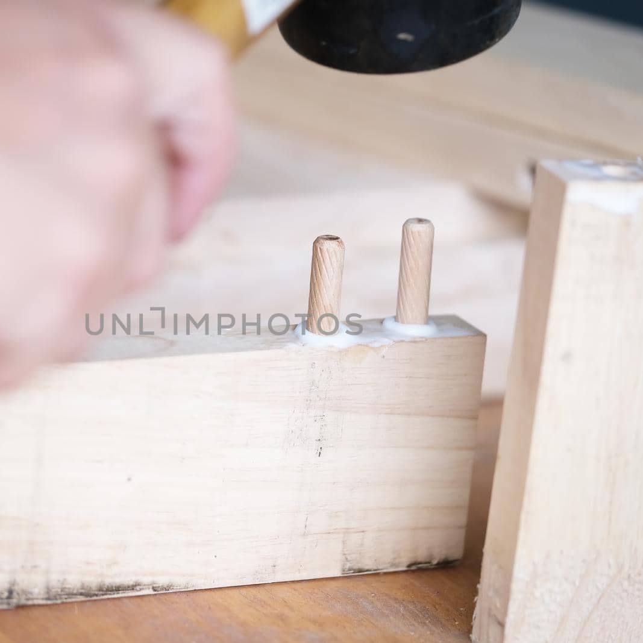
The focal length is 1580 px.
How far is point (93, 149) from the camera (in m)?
0.258
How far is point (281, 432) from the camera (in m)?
0.399
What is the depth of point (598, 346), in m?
0.367
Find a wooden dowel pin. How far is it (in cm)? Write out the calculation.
Position in the image: (414, 272)
Opposite edges: (411, 323), (419, 219)
Size in the image = sqrt((419 - 411)^2 + (323 - 219)^2) = 104 px
Real size: about 2.7 cm
Depth = focal length * real size / size in the image = 1580 * 2.7 / 104 = 41.0 cm
